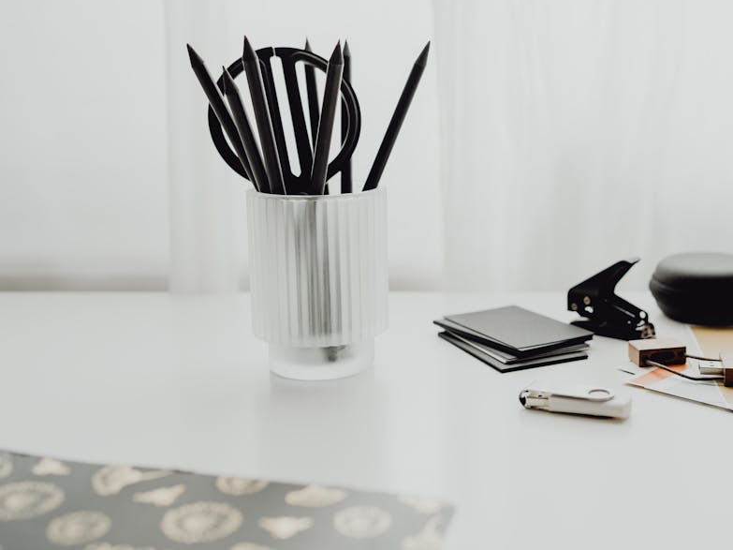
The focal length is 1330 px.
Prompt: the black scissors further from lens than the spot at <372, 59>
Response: No.

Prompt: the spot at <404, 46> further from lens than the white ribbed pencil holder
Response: Yes.

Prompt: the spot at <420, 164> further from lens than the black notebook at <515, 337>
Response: Yes.

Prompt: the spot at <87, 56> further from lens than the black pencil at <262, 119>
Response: Yes.

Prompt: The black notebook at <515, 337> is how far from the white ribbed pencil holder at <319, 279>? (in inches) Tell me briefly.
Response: 5.0 in or so.

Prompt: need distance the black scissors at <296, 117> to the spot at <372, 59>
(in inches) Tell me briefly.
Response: 9.5 in

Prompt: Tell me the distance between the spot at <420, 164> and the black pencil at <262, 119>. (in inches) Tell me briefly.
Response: Straight line: 11.8 in.

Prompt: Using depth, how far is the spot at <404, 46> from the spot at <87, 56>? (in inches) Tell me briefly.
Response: Close to 9.5 in.

